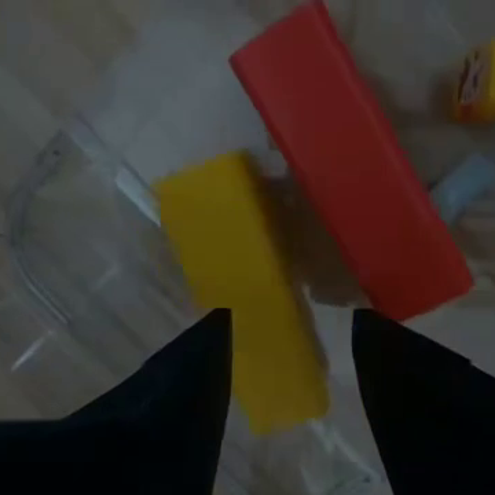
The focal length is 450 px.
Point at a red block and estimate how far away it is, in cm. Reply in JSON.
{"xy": [351, 186], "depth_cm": 10.0}
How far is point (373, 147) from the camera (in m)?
0.098
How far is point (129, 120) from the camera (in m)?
0.125
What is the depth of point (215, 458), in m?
0.086
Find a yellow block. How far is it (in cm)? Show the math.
Position in the image: (242, 303)
Edge pixels: (196, 166), (306, 421)
Size in pixels = √((306 − 196)² + (421 − 166)²) = 278 px
Actual size ≈ 7.3 cm
Depth = focal length × actual size ÷ size in pixels = 450 × 7.3 ÷ 278 = 11.8 cm
